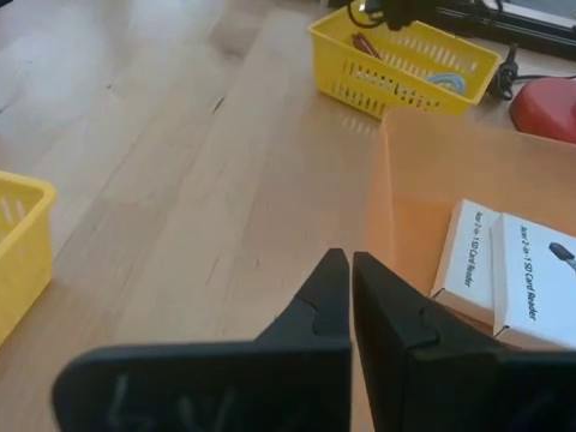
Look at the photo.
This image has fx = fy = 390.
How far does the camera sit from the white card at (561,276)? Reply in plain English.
In camera coordinates, the white card at (561,276) has a depth of 21.2 centimetres.
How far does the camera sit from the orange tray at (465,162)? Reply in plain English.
In camera coordinates, the orange tray at (465,162) has a depth of 26.4 centimetres.
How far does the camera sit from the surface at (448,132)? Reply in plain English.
In camera coordinates, the surface at (448,132) has a depth of 25.2 centimetres.
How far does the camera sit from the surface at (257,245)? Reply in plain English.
In camera coordinates, the surface at (257,245) has a depth of 24.3 centimetres.
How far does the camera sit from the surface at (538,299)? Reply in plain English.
In camera coordinates, the surface at (538,299) has a depth of 19.9 centimetres.
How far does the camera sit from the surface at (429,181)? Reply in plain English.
In camera coordinates, the surface at (429,181) has a depth of 27.6 centimetres.
